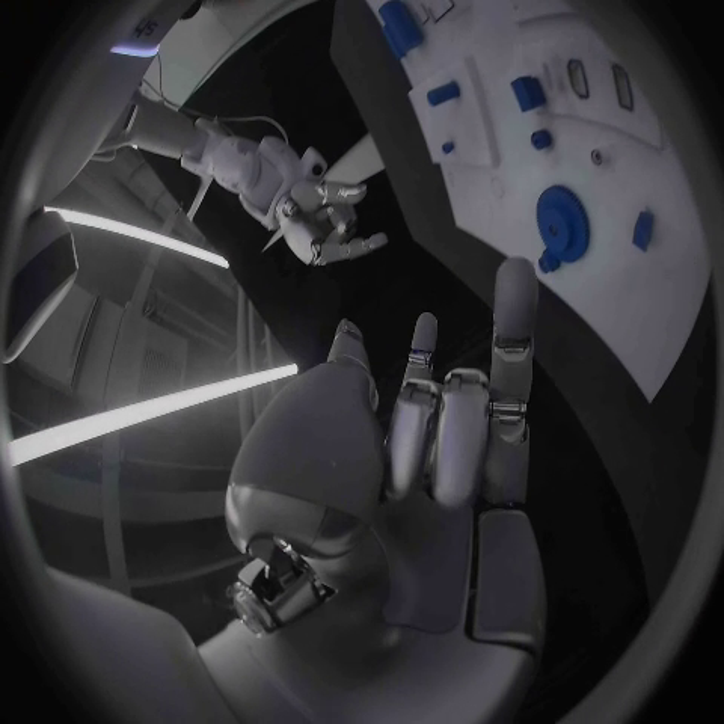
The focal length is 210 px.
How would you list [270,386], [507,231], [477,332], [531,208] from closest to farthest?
1. [531,208]
2. [507,231]
3. [477,332]
4. [270,386]

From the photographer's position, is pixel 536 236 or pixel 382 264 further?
pixel 382 264

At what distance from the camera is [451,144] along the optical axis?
0.666ft

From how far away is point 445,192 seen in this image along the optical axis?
32.8cm

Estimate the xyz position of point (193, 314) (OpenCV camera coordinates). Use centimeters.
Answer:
(-228.5, -52.2, 217.3)

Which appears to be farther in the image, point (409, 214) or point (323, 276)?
point (323, 276)

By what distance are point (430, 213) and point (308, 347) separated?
4.033 feet

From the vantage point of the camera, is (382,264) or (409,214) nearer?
(409,214)

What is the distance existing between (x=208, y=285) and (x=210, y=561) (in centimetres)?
288.0

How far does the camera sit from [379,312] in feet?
4.445

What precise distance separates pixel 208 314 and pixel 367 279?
250.5cm

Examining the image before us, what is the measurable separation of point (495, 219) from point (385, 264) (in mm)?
983

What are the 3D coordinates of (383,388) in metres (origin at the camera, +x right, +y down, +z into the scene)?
(0.112, 0.119, 1.220)

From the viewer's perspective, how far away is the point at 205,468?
1.642 metres

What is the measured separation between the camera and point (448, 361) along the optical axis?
1.068m

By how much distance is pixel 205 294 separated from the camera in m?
2.431

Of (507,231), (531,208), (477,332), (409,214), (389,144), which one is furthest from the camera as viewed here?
(477,332)

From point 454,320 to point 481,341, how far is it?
0.613ft

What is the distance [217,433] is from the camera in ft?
6.253

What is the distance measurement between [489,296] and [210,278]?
352.4 centimetres

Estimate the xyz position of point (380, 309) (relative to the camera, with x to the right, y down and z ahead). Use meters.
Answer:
(0.105, -0.285, 1.353)

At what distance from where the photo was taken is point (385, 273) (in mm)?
1214

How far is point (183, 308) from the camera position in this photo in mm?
2048
